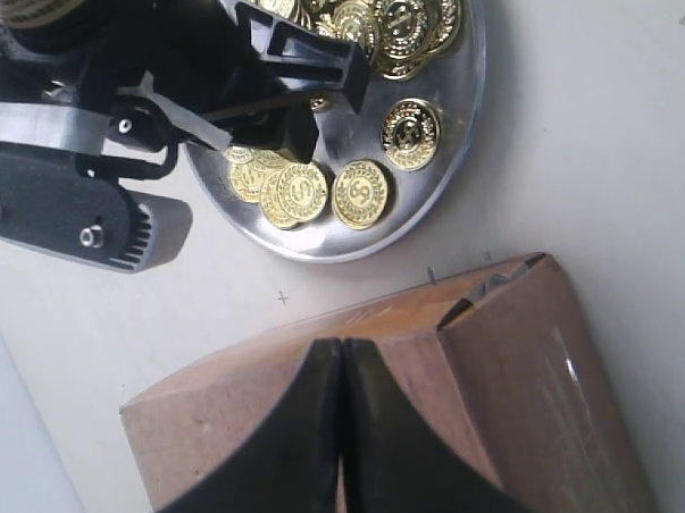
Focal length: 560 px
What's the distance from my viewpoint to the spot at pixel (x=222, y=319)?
38.4 centimetres
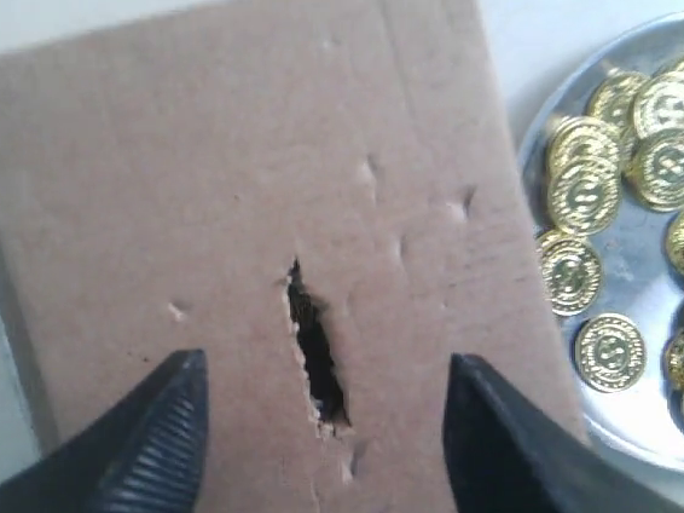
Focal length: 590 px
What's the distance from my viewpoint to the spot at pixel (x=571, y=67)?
26.9 centimetres
